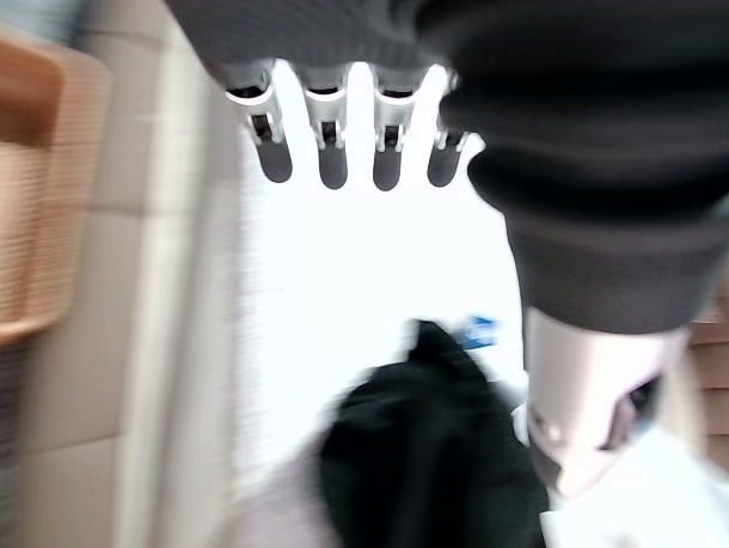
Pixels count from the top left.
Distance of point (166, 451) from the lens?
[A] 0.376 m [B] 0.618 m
[A]
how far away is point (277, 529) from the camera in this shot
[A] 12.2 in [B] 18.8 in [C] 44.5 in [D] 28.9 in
[A]
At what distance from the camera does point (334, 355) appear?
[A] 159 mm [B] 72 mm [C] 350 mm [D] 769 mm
[C]
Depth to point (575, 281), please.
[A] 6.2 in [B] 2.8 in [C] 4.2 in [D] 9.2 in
[B]
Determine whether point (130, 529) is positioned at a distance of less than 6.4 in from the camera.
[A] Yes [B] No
[B]
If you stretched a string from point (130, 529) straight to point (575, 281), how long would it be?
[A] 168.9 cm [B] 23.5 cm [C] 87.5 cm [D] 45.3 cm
[D]
